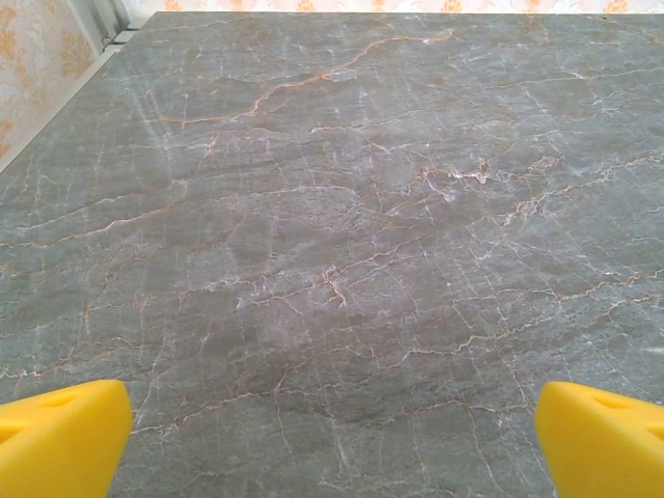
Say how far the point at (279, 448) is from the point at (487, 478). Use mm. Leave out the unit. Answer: 75
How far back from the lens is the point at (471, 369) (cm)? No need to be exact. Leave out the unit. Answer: 17
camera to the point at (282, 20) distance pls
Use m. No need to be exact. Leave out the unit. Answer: 0.38
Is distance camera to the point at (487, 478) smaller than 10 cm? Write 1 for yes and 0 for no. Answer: 0
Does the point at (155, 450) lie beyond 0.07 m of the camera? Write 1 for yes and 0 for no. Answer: 1
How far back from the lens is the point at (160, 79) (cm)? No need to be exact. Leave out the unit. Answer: 33
